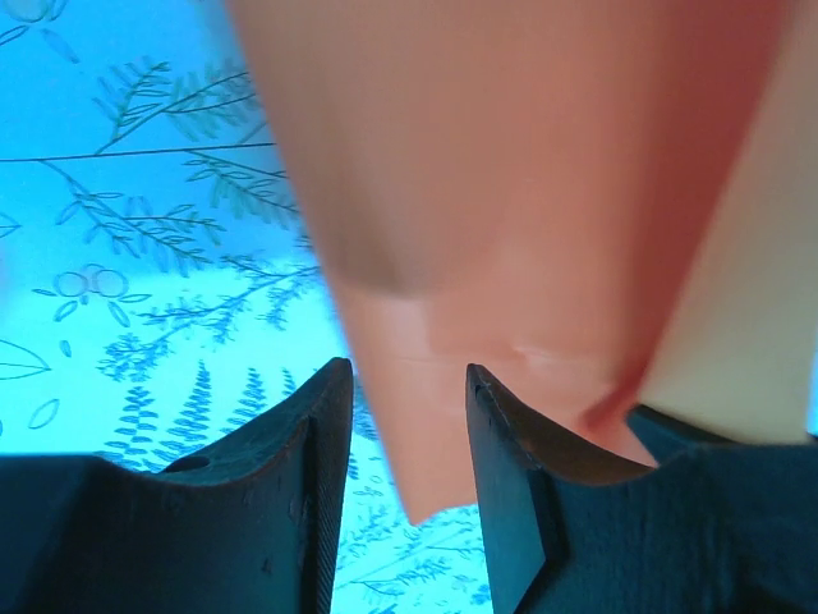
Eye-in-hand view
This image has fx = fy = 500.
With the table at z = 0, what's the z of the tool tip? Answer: about 5.5 cm
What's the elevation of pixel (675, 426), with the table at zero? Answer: about 7.0 cm
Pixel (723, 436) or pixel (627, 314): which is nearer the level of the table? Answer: pixel (627, 314)
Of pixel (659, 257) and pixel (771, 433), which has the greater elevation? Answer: pixel (771, 433)
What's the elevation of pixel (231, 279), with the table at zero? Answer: about 0.0 cm
